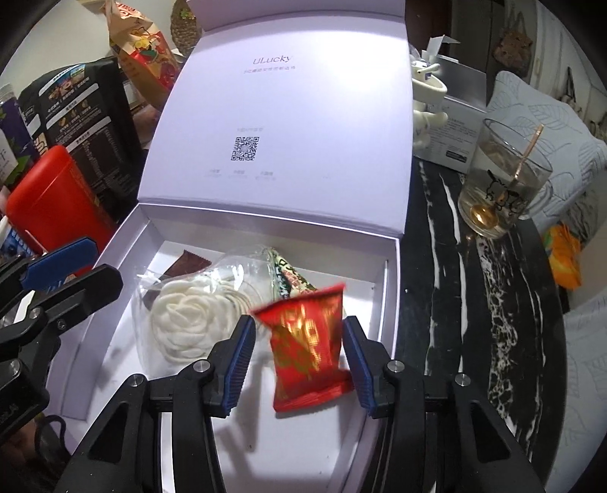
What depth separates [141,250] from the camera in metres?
0.188

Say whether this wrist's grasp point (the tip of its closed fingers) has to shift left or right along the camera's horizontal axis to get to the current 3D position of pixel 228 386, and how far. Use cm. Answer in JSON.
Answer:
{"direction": "left", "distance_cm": 2.5}

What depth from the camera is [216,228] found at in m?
0.171

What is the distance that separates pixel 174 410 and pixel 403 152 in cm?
16.8

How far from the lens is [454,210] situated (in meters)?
0.219

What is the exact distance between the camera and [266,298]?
0.483ft

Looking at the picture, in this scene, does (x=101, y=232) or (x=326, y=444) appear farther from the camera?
(x=101, y=232)

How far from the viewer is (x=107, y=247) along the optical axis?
5.89 inches

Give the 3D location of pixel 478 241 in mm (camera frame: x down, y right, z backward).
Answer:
(-18, 190, -193)

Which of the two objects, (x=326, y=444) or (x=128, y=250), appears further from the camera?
(x=128, y=250)

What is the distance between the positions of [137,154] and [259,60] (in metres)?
0.184

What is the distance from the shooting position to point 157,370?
0.138 m

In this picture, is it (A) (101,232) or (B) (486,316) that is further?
(A) (101,232)

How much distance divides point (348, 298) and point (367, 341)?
0.077m

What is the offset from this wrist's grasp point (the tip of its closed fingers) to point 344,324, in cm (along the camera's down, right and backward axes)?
(-0.5, 2.1, 2.2)

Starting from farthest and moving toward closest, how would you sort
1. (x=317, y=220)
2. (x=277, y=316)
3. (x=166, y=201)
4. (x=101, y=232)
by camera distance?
(x=101, y=232) > (x=166, y=201) > (x=317, y=220) > (x=277, y=316)

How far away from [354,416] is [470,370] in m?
0.098

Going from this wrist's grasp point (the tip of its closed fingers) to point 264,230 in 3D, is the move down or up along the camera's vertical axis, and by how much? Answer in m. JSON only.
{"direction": "up", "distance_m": 0.056}

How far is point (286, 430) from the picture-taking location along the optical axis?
4.70 inches

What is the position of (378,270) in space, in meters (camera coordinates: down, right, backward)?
(0.008, 0.057, -0.159)

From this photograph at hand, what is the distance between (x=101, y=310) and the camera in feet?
0.480

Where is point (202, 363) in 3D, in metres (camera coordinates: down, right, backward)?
(0.039, -0.036, -0.075)

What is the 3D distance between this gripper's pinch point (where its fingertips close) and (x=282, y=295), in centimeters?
2.6

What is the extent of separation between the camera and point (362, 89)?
126mm

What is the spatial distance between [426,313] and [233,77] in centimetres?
24.9

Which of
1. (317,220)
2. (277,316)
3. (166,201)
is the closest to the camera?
(277,316)

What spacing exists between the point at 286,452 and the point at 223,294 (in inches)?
4.46
